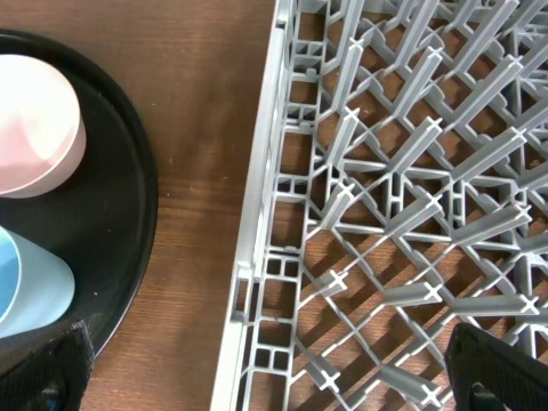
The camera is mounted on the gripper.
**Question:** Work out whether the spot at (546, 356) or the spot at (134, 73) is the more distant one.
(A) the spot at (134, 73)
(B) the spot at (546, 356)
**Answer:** A

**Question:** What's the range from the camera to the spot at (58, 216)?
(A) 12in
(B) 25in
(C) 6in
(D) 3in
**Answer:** A

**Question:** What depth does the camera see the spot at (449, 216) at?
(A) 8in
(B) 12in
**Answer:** B

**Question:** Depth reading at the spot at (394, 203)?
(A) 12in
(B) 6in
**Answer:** A

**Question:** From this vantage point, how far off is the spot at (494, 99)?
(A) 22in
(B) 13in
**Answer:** B

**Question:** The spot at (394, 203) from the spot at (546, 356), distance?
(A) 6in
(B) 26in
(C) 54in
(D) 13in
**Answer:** A

